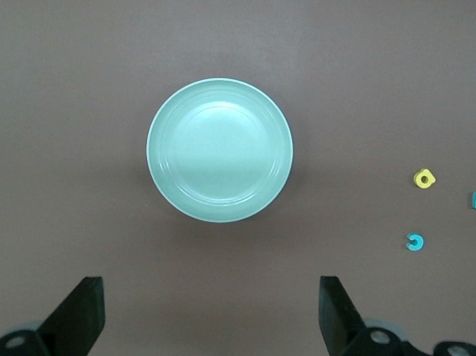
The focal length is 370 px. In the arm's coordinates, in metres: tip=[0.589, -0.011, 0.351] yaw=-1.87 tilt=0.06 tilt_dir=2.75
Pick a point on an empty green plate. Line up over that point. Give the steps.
Empty green plate: pixel (221, 151)
Spot straight below the gripper: (230, 152)
Error right in the picture ≈ -0.013 m
Error up in the picture ≈ 0.002 m
Picture right, in the arm's axes = (cos(yaw), sin(yaw)) = (cos(-1.87), sin(-1.87)) = (-0.295, -0.956)
Picture up, in the arm's axes = (-sin(yaw), cos(yaw)) = (0.956, -0.295)
Move = error right · picture right + error up · picture up = -0.013 · (-0.295, -0.956) + 0.002 · (0.956, -0.295) = (0.006, 0.012) m
Target = tip + move = (0.589, -0.011) + (0.006, 0.012) = (0.595, 0.001) m
Length of the move = √(0.006² + 0.012²) = 0.013 m
Lined up already (within 0.02 m)? 0.013 < 0.02, so yes
